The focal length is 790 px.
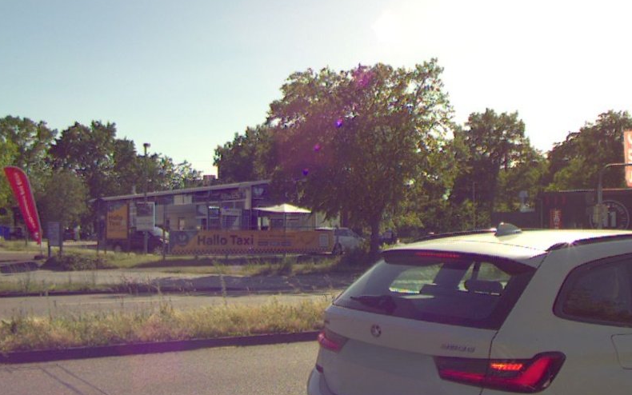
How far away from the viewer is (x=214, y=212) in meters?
41.6

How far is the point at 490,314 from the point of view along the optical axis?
11.5 feet

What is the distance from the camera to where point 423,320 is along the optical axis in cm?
360

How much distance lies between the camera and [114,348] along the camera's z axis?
340 inches

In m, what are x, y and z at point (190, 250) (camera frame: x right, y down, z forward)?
(-5.51, 2.24, 34.22)

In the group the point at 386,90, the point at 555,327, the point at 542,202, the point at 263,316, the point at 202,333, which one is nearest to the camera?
the point at 555,327

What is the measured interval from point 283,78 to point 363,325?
31.6 m

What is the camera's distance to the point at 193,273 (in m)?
26.3

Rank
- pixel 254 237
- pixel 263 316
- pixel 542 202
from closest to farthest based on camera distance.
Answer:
pixel 263 316, pixel 254 237, pixel 542 202

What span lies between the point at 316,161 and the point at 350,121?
4999mm

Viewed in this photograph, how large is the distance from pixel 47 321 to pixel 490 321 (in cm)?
658

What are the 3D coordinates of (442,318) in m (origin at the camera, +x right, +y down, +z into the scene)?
(0.57, 0.53, 3.61)

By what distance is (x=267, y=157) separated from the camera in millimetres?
32289

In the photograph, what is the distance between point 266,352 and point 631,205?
75.5 metres

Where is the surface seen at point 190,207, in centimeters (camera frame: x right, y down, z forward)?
(-850, 65, 5236)

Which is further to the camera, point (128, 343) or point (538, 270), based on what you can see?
point (128, 343)

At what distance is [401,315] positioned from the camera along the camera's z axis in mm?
3716

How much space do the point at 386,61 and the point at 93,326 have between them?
85.5 ft

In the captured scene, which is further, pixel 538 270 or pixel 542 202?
pixel 542 202

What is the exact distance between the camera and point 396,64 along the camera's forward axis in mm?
34042

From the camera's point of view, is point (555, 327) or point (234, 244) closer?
point (555, 327)

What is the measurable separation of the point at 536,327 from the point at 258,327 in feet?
21.7

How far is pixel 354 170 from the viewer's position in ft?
101
